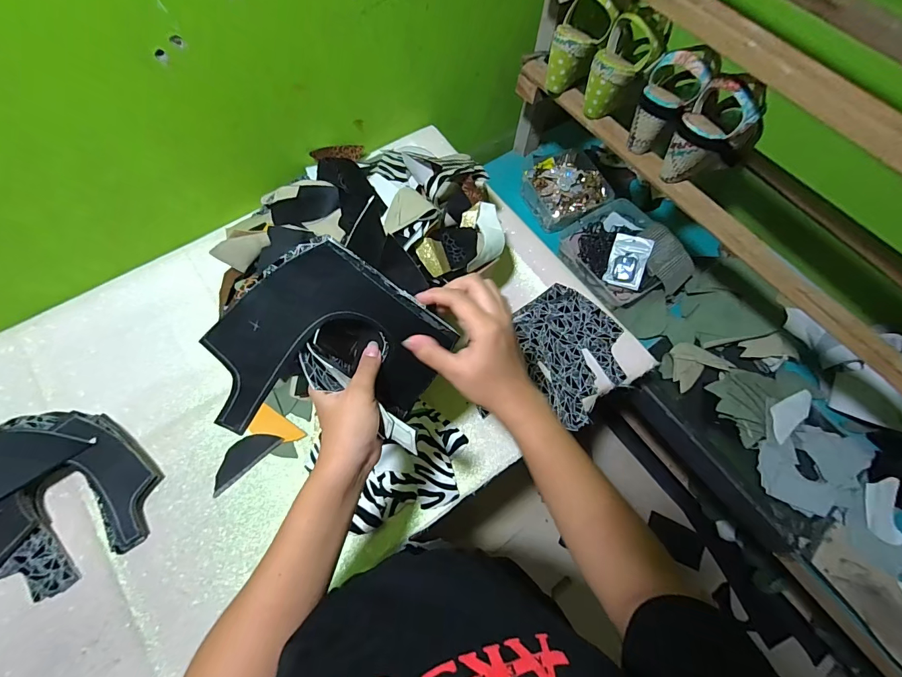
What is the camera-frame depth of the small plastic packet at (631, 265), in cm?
77.0
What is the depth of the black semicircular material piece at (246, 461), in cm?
55.1
